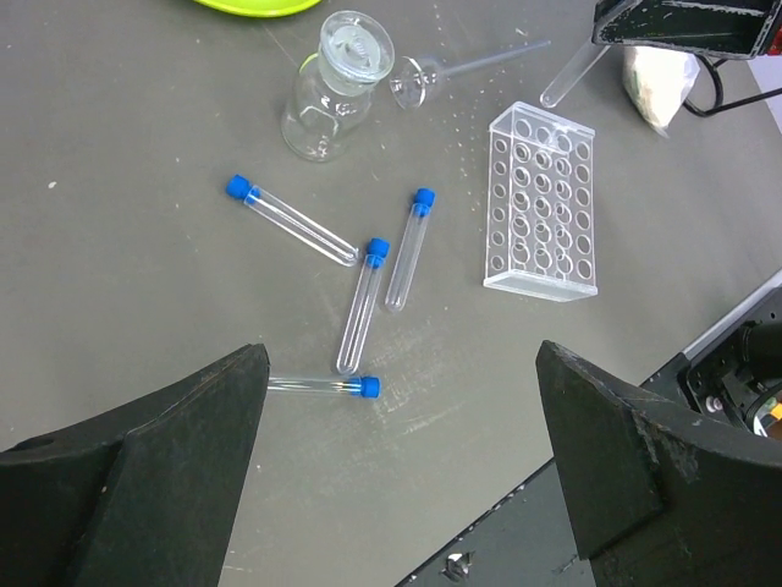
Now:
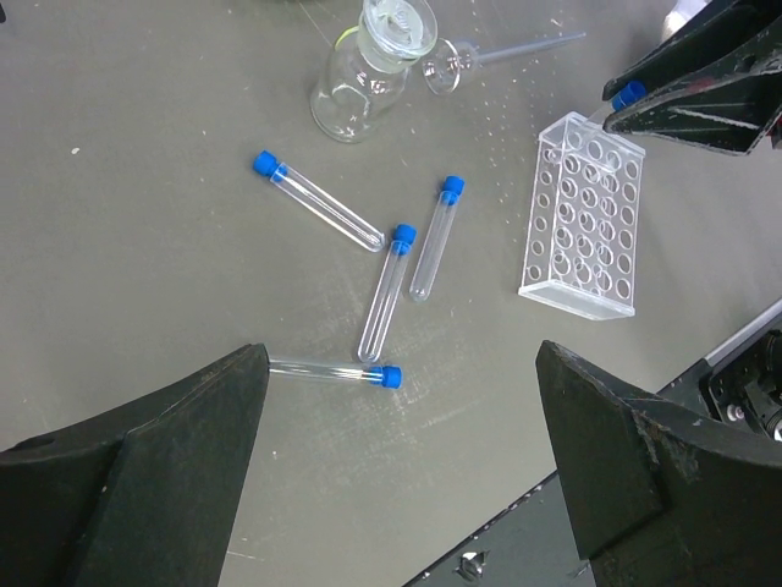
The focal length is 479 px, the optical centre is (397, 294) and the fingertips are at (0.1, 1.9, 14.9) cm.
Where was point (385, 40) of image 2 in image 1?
[343, 67]
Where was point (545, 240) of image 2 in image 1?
[504, 230]
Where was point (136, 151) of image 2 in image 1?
[112, 181]
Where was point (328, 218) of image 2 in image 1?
[303, 236]
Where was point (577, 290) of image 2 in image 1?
[539, 277]
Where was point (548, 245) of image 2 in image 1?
[506, 234]
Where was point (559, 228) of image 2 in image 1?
[515, 217]
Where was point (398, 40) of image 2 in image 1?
[357, 66]
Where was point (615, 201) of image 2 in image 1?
[569, 183]
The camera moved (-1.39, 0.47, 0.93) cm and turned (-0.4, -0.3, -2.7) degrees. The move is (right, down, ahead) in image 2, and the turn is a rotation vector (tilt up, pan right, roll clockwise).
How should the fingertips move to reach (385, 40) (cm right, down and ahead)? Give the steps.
In image 1: (343, 67)
Lens distortion: small
Without the rotation = (343, 67) rotated by (0.4, 0.3, 2.7) degrees = (356, 61)
Disparity in x = 356 − 385 = -29 px
Pixels from centre = 356 − 397 = -41 px
Depth = (focal length × move right − pixels from centre × move ahead) / disparity = (479 × (-1.39) − (-41) × 0.93) / (-29) = (-665.81 − (-38.13)) / (-29) = -627.68 / (-29) = 21.6 cm
Right of the camera = (x − centre x) × depth / focal length = (385 − 397) × 21.6 / 479 = -0.5 cm
Down from the camera = (y − centre y) × depth / focal length = (40 − 294) × 21.6 / 479 = -11.5 cm
From the fingertips = (right, down, depth) − fingertips = (-0.5, -11.5, 21.6) − (0.1, 1.9, 14.9) = (-0.6, -13.4, 6.7) cm
Between the fingers? no
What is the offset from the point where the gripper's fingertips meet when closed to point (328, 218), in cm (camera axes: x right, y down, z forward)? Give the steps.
In image 1: (303, 236)
Lens distortion: small
Without the rotation = (303, 236) rotated by (0.4, 0.3, 2.7) degrees = (308, 228)
Disparity in x = 308 − 328 = -20 px
Pixels from centre = 308 − 397 = -89 px
Depth = (focal length × move right − pixels from centre × move ahead) / disparity = (479 × (-1.39) − (-89) × 0.93) / (-20) = (-665.81 − (-82.77)) / (-20) = -583.04 / (-20) = 29.2 cm
Right of the camera = (x − centre x) × depth / focal length = (328 − 397) × 29.2 / 479 = -4.2 cm
Down from the camera = (y − centre y) × depth / focal length = (218 − 294) × 29.2 / 479 = -4.6 cm
From the fingertips = (right, down, depth) − fingertips = (-4.2, -4.6, 29.2) − (0.1, 1.9, 14.9) = (-4.3, -6.5, 14.3) cm
Between the fingers? no
